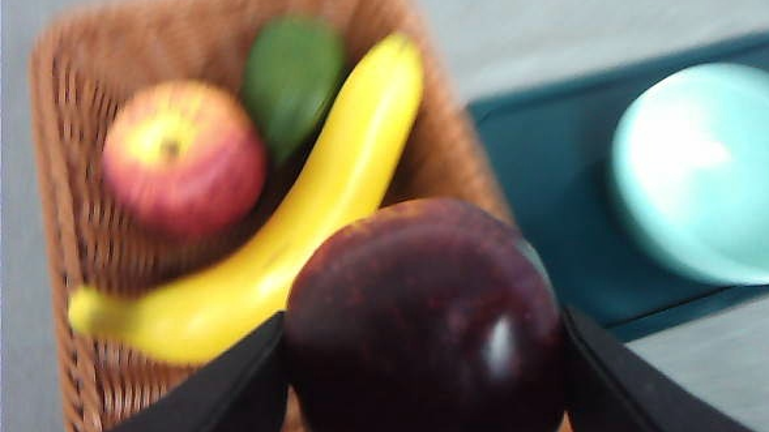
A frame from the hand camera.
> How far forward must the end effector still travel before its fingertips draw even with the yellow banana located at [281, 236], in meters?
0.147 m in the pointing direction.
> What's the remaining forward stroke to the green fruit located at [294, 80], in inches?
Approx. 7.5 in.
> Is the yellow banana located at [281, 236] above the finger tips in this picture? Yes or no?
Yes.
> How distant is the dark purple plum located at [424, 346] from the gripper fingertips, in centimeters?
It measures 2.9 cm.
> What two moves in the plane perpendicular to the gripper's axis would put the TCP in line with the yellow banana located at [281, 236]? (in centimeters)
Move 7.0 cm to the left and 5.0 cm down.
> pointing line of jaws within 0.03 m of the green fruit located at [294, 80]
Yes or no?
No.
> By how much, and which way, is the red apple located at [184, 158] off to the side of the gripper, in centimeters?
That's 10.9 cm to the left.
